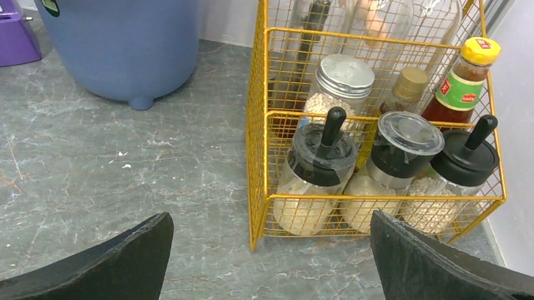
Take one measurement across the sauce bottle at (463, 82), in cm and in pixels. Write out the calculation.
Actual size ≈ 3.7 cm
Endpoints: (449, 73), (480, 92)
Size in pixels = √((480 − 449)² + (92 − 73)²) = 36 px
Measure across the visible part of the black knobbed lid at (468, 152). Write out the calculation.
Actual size ≈ 7.2 cm
Endpoints: (455, 183), (486, 114)
Size in pixels = √((486 − 455)² + (183 − 114)²) = 76 px
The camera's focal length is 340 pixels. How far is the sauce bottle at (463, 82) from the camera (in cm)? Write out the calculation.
Depth = focal length × actual size ÷ size in pixels = 340 × 3.7 ÷ 36 = 34.9 cm
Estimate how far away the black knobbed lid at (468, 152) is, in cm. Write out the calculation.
Depth = focal length × actual size ÷ size in pixels = 340 × 7.2 ÷ 76 = 32.2 cm
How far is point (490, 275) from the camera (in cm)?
7.8
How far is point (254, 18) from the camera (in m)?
0.649
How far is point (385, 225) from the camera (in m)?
0.131
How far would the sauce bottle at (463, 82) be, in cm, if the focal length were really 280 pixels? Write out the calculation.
Depth = focal length × actual size ÷ size in pixels = 280 × 3.7 ÷ 36 = 28.8 cm
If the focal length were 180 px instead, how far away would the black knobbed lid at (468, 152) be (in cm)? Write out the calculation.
Depth = focal length × actual size ÷ size in pixels = 180 × 7.2 ÷ 76 = 17.1 cm
